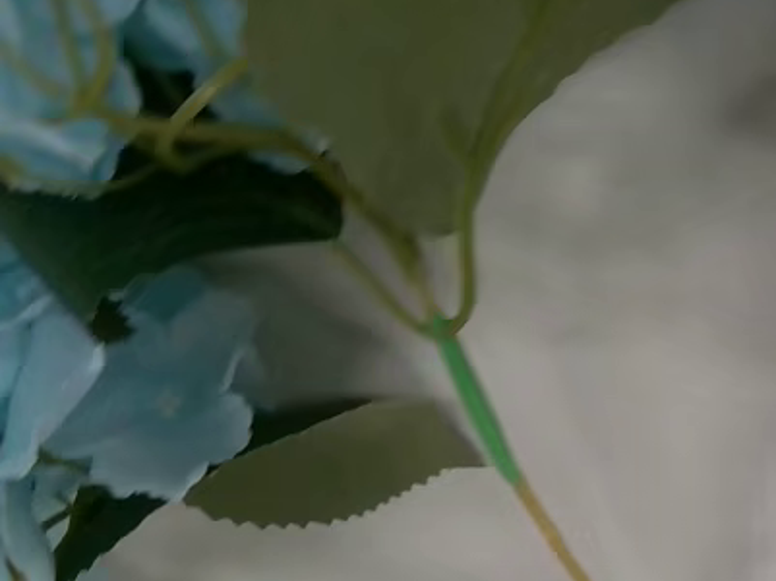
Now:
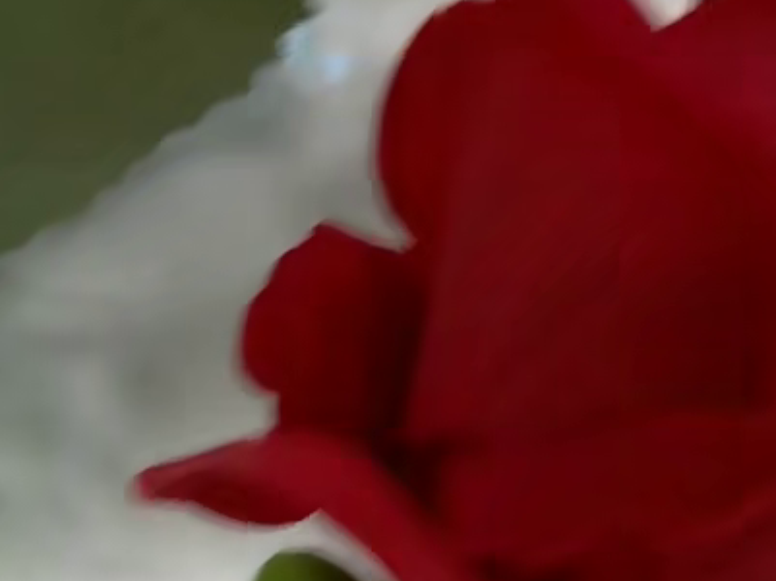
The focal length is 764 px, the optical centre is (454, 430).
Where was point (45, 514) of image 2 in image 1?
[516, 290]
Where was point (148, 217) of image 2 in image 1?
[662, 37]
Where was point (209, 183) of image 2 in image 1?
[721, 6]
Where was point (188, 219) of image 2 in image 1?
[696, 37]
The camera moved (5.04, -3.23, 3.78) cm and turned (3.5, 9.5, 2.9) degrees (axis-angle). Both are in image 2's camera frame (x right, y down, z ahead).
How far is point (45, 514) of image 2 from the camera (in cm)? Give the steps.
Same point in image 1: (516, 290)
Lens distortion: small
With the camera's turn undone = (516, 290) rotated by (-3.5, -9.5, -2.9) degrees = (383, 338)
Disparity in x = 383 - 45 = 338 px
Pixels from centre = 383 - 454 = -71 px
Depth = (focal length * move right - pixels from centre * move ahead) / disparity = (764 * 5.04 - (-71) * 3.78) / 338 = (3850.56 - (-268.38)) / 338 = 4118.94 / 338 = 12.2 cm
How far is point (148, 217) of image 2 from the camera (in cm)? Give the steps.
Same point in image 1: (662, 37)
Lens distortion: small
With the camera's turn undone = (662, 37) rotated by (-3.5, -9.5, -2.9) degrees = (509, 98)
Disparity in x = 509 - 148 = 361 px
Pixels from centre = 509 - 454 = 55 px
Depth = (focal length * move right - pixels from centre * move ahead) / disparity = (764 * 5.04 - 55 * 3.78) / 361 = (3850.56 - 207.9) / 361 = 3642.66 / 361 = 10.1 cm
